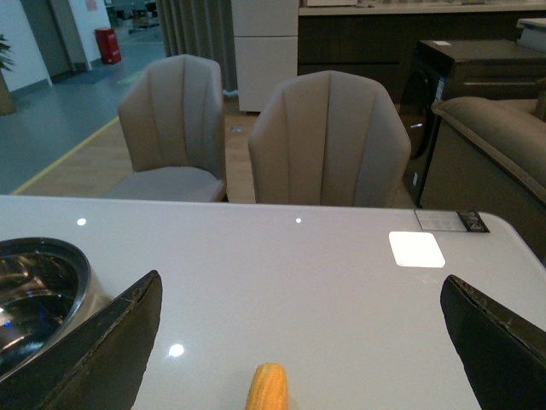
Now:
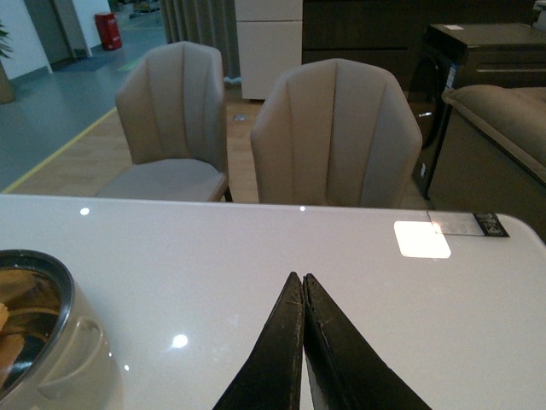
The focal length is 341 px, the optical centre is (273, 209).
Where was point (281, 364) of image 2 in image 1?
on the gripper
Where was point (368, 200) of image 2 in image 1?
[361, 204]
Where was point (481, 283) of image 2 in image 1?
[464, 274]
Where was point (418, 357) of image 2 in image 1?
[405, 339]
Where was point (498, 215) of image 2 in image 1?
[480, 213]
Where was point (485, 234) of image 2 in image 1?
[468, 230]
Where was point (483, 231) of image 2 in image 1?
[466, 227]
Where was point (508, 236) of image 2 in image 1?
[488, 231]
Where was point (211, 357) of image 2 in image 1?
[213, 339]
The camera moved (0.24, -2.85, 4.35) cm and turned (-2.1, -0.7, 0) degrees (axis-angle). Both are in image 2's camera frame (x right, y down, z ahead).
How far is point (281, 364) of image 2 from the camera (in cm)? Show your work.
Match in image 1: it moves with the camera, so can't triangulate
Depth by eye: about 6.6 cm
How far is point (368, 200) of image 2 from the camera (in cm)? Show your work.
Match in image 1: (361, 204)
Lens distortion: small
Corrected for the turn = (361, 204) rotated by (2.1, 0.7, 0) degrees = (366, 191)
Disparity in y = 191 - 200 = -9 px, too small to triangulate
Depth by eye: about 111.8 cm
